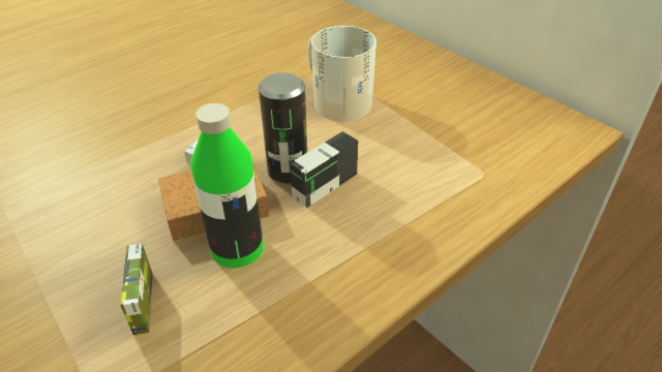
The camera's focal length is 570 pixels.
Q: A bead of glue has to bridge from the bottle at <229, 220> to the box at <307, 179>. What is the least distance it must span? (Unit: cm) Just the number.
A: 6.8
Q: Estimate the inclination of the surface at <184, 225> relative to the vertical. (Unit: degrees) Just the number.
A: 0
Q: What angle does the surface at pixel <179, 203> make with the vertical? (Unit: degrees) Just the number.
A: 90
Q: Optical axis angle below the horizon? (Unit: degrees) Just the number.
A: 43
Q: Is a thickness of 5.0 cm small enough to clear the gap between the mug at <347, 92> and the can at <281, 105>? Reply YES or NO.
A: YES.
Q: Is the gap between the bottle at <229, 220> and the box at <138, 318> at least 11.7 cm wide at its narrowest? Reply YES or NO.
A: NO.
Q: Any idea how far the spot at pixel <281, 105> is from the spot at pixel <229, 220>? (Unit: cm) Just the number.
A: 14.7
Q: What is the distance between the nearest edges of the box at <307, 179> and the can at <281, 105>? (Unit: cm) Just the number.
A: 1.3
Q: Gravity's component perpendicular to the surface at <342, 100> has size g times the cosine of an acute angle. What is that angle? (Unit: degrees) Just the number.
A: 89
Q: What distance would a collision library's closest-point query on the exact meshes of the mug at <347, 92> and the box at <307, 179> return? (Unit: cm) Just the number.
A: 9.5
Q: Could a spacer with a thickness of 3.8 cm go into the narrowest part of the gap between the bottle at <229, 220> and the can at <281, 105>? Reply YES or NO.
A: YES.
